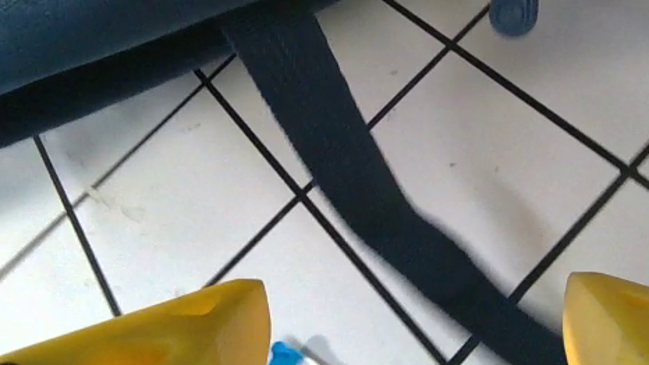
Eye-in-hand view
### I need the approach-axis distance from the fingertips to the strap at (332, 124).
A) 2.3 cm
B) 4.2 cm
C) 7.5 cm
C

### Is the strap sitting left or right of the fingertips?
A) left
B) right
A

